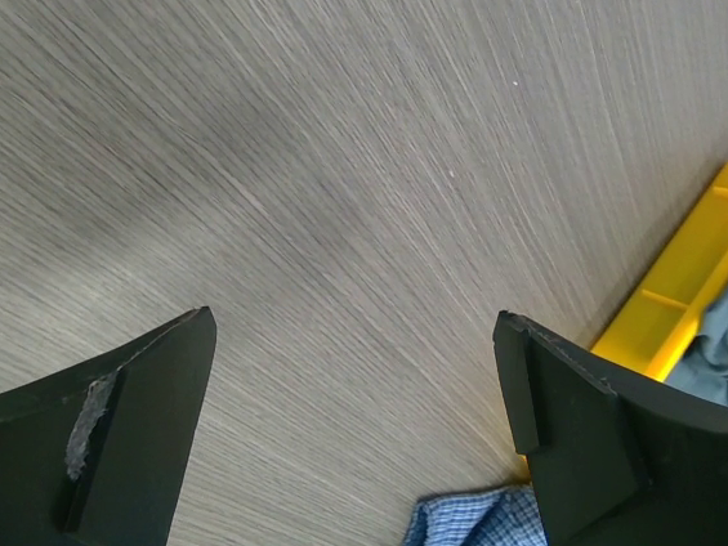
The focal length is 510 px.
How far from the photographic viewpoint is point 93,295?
18.5 cm

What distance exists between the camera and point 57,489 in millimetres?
75

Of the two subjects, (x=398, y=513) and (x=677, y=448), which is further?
(x=398, y=513)

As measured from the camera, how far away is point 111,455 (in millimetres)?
91

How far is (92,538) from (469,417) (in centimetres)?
30.1

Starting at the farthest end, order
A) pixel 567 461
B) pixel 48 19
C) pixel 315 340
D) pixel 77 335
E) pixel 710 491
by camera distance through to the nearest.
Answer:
1. pixel 315 340
2. pixel 77 335
3. pixel 48 19
4. pixel 567 461
5. pixel 710 491

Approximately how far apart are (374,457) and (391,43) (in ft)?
0.763

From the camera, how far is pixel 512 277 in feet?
1.093

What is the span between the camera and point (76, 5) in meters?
0.155

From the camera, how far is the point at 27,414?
2.81 inches

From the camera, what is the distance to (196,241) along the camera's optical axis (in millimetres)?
201

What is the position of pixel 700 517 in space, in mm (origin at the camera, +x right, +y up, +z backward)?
(43, -31, -64)

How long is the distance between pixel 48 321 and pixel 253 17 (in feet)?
0.439

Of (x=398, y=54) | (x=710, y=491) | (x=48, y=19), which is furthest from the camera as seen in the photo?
(x=398, y=54)

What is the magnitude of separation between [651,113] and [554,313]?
166 mm

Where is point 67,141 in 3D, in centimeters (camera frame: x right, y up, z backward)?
(-9.8, 4.4, -16.5)

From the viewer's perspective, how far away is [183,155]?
18.8cm

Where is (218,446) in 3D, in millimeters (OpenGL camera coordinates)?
(-69, -82, -240)

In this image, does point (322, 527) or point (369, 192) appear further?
point (322, 527)

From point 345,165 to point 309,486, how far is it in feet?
0.585

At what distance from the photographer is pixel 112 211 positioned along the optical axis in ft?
0.590

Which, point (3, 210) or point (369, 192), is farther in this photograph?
point (369, 192)

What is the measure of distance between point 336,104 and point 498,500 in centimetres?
33.4
